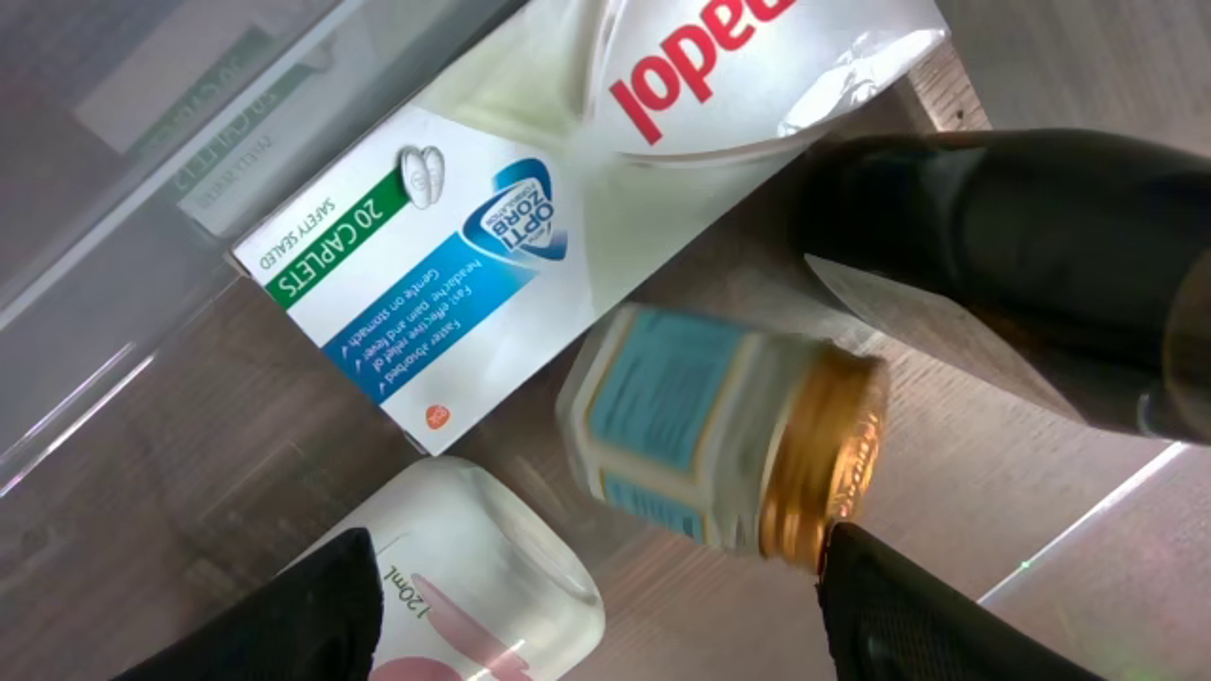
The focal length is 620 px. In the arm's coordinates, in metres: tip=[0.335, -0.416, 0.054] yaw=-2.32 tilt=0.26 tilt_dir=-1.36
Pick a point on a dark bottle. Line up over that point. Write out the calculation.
Dark bottle: pixel (1041, 227)
Spot straight below the gripper: (587, 492)
Gap right in the picture ≈ 0.057 m
Gap up in the picture ≈ 0.052 m
Picture right, in the arm's axes = (cos(yaw), sin(yaw)) = (cos(-2.32), sin(-2.32)) = (-0.681, -0.732)
Picture up, in the arm's axes = (-sin(yaw), cos(yaw)) = (0.732, -0.681)
Move = gap right × picture right + gap up × picture up = 0.057 × (-0.681, -0.732) + 0.052 × (0.732, -0.681) = (-0.001, -0.077) m
New position = tip + move = (0.335, -0.416) + (-0.001, -0.077) = (0.334, -0.493) m
Distance to move = √((-0.001)² + (-0.077)²) = 0.077 m
Already lined up (within 0.02 m)? 0.077 ≥ 0.02, so no
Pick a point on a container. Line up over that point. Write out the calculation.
Container: pixel (725, 415)
Spot straight below the gripper: (587, 492)
Gap right in the picture ≈ 0.021 m
Gap up in the picture ≈ 0.020 m
Picture right, in the arm's axes = (cos(yaw), sin(yaw)) = (cos(-2.32), sin(-2.32)) = (-0.681, -0.732)
Picture up, in the arm's axes = (-sin(yaw), cos(yaw)) = (0.732, -0.681)
Move = gap right × picture right + gap up × picture up = 0.021 × (-0.681, -0.732) + 0.020 × (0.732, -0.681) = (0.000, -0.029) m
New position = tip + move = (0.335, -0.416) + (0.000, -0.029) = (0.335, -0.445) m
Distance to move = √(0.000² + (-0.029)²) = 0.029 m
Already lined up (within 0.02 m)? 0.029 ≥ 0.02, so no
